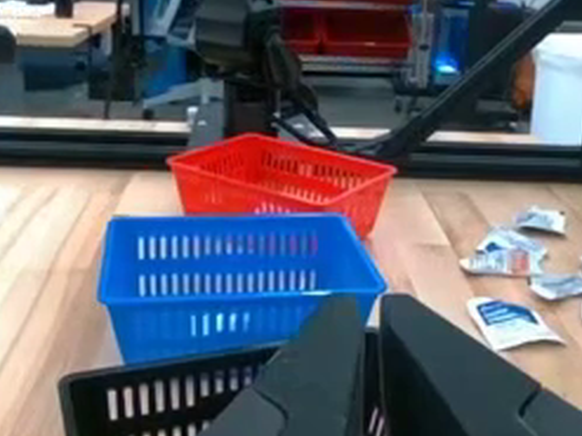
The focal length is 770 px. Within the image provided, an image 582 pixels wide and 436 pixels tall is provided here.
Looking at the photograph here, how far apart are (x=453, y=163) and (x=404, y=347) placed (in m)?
0.720

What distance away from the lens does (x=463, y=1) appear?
2.937 meters

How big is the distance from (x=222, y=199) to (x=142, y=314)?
19.9 centimetres

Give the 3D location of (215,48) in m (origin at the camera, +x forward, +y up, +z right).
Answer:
(0.688, 0.154, -0.068)

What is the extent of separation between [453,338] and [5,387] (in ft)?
1.266

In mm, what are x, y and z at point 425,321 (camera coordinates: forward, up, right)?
(94, -13, 17)

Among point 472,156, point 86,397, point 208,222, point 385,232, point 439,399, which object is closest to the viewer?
point 439,399

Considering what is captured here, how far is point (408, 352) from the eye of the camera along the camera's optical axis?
0.086 metres

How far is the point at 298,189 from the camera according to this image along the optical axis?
0.665m

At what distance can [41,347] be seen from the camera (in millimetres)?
463

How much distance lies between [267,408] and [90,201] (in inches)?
25.39

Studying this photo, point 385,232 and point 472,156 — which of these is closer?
point 385,232

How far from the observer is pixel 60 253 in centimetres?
58.5

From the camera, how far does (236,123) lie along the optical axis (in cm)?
73.1

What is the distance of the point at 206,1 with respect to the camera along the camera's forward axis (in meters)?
0.679

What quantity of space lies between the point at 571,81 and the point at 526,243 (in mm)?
416

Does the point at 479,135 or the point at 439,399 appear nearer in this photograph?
the point at 439,399

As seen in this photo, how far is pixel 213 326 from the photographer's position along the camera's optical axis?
1.327 ft

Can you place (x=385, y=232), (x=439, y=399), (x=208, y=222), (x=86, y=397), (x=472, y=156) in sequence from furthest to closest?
(x=472, y=156), (x=385, y=232), (x=208, y=222), (x=86, y=397), (x=439, y=399)

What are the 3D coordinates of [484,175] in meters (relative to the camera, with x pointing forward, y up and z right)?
(0.791, 0.045, 0.202)

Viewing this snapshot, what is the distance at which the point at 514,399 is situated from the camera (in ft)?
0.238

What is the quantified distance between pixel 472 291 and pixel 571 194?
0.274 meters

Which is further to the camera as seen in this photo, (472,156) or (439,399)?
(472,156)
